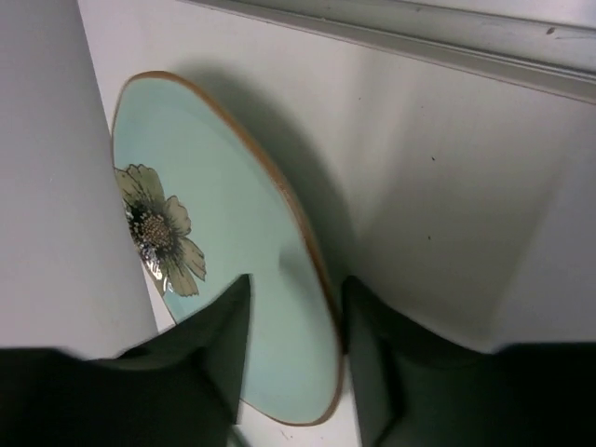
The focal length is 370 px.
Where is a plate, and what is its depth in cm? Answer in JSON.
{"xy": [214, 213], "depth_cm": 17.4}
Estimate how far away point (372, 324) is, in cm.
9.2
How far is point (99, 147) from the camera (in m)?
0.366
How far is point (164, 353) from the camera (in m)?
0.072
